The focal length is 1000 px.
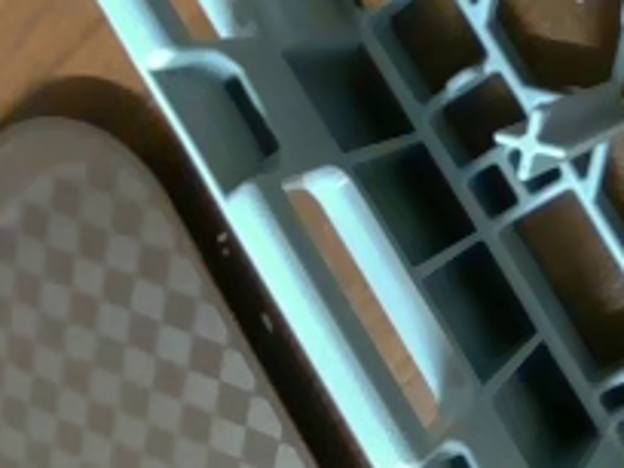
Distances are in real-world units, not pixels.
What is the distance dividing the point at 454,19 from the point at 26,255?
0.179 m

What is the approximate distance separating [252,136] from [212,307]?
122 millimetres

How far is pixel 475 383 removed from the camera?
0.739 ft

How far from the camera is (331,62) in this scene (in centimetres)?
25.0

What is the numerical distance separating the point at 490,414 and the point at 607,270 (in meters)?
0.063

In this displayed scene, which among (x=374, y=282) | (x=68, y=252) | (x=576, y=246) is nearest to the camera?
(x=374, y=282)

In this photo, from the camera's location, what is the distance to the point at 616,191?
263 mm

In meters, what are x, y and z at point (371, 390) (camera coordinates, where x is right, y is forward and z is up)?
(0.012, 0.196, -0.031)

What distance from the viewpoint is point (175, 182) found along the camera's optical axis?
32.8cm

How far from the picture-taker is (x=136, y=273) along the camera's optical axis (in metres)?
0.340

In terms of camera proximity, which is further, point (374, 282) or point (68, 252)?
point (68, 252)

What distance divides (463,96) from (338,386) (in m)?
0.107

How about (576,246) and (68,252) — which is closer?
(576,246)

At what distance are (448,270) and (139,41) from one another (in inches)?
3.67

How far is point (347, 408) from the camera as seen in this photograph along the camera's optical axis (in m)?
0.198

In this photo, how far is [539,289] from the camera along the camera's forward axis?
26.8 cm

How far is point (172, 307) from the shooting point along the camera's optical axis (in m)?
0.336

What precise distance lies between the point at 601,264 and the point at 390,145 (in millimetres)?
69

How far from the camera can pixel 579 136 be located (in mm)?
241

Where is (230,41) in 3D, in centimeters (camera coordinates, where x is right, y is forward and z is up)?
(-1.7, 21.7, 4.1)

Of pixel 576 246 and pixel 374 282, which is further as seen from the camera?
pixel 576 246

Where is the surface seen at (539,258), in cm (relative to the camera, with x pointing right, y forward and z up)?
(6.4, 27.3, -0.7)

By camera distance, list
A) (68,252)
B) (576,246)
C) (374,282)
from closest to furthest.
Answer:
1. (374,282)
2. (576,246)
3. (68,252)
